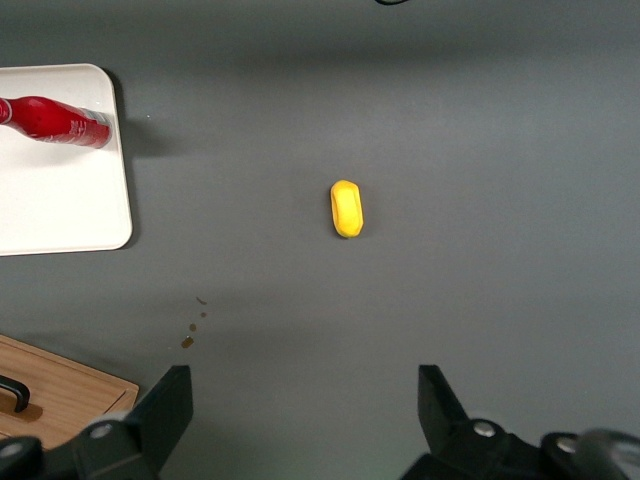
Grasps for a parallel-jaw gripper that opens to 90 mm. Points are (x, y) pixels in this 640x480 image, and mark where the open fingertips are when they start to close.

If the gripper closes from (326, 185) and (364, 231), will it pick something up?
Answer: Yes

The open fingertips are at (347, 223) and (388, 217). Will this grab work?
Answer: No

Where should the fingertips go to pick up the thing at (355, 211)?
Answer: [[325, 212], [366, 205]]

